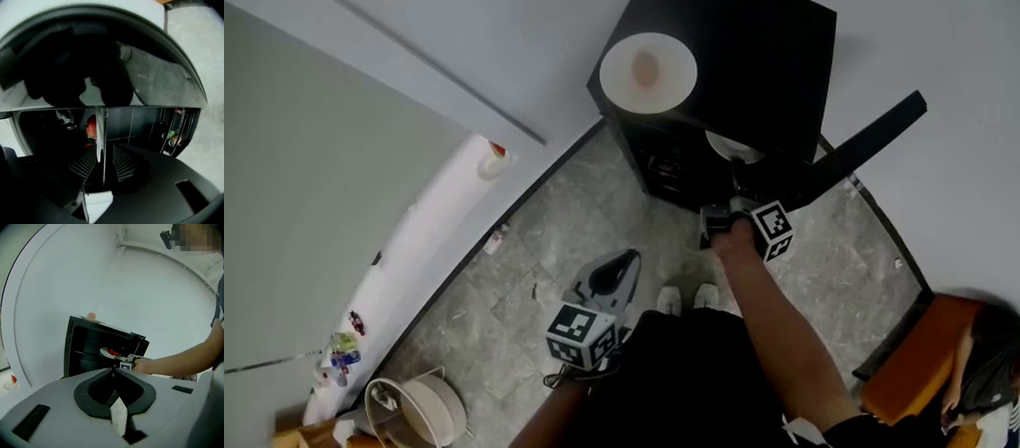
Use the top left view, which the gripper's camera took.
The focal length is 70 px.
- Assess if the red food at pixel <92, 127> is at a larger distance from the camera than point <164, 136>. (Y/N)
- N.
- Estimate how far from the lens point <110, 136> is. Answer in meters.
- Somewhere near 0.392m.
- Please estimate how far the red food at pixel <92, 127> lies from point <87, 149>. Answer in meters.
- ~0.057m
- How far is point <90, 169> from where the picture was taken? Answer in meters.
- 0.075m from the camera.
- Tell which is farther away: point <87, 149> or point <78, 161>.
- Point <87, 149> sits farther back.
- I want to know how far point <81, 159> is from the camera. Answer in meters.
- Around 0.060m.
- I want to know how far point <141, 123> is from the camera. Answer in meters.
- Maybe 0.432m.
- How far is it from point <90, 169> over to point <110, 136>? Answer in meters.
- Estimated: 0.325m.
